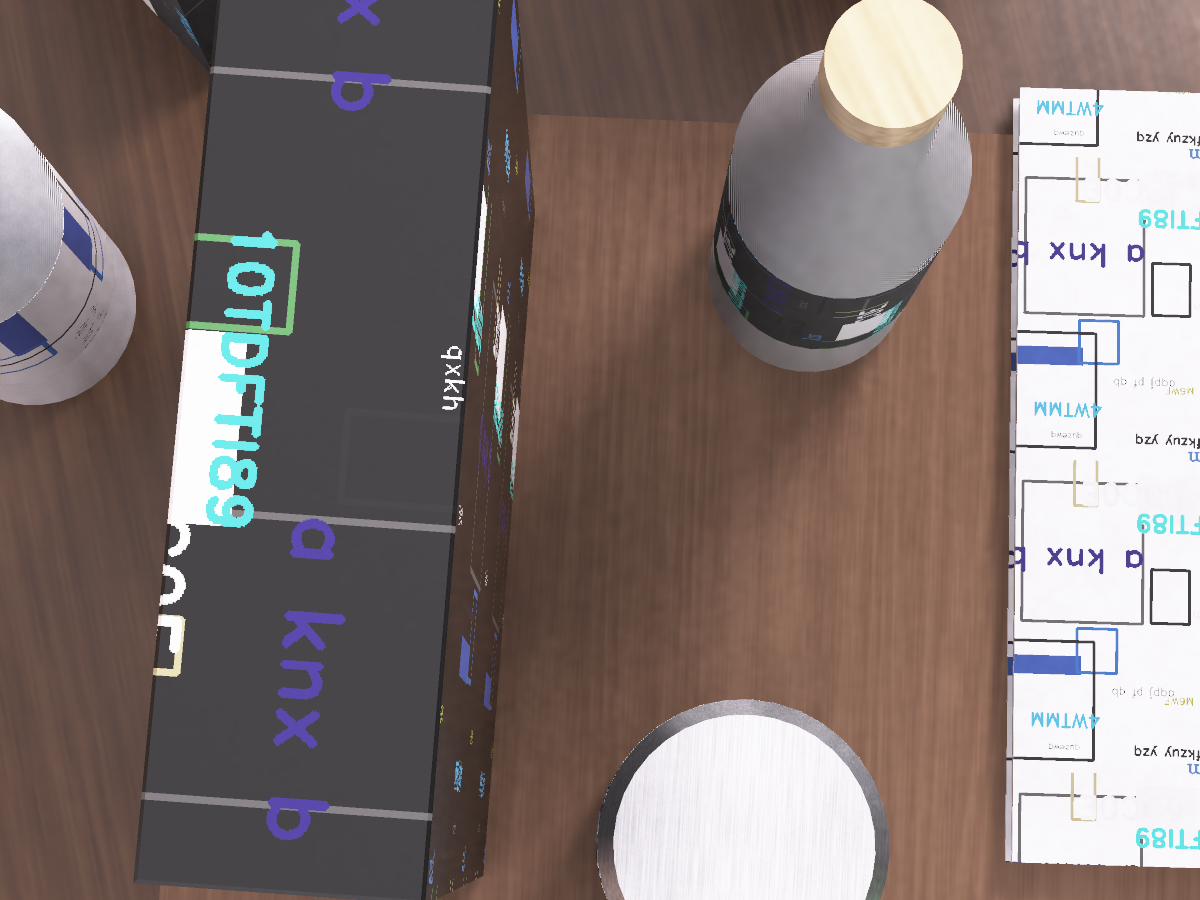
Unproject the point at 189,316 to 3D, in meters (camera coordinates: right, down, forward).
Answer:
(-0.078, -0.025, 0.523)

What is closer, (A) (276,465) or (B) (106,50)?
(A) (276,465)

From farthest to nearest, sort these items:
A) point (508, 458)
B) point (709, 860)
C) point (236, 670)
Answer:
point (508, 458)
point (709, 860)
point (236, 670)

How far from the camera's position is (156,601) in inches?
31.90

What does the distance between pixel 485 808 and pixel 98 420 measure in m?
0.17

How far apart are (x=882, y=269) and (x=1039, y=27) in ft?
0.62

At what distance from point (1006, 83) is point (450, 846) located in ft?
1.15

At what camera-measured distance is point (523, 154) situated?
708mm

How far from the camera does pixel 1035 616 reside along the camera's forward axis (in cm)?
79.6

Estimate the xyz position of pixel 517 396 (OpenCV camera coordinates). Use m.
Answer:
(-0.024, -0.015, 0.791)

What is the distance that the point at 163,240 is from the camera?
82.5cm

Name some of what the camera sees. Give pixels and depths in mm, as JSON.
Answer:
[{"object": "bottle", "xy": [842, 188], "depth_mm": 647}]

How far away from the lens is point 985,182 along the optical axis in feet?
2.71

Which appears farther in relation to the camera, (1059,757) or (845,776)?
(1059,757)

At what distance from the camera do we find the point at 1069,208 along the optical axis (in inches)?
31.98

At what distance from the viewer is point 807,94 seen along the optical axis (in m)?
0.64

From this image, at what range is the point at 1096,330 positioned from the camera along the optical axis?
2.649 ft

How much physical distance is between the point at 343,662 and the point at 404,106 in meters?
0.11
